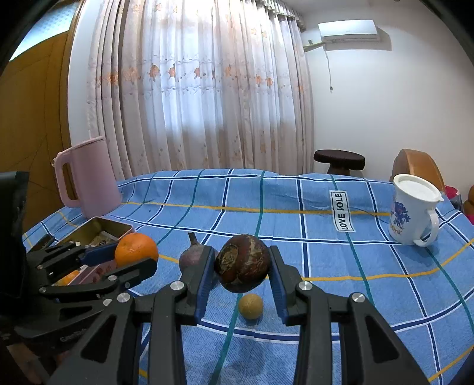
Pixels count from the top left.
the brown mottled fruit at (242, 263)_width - 0.036 metres.
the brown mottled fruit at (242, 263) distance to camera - 0.098 metres.
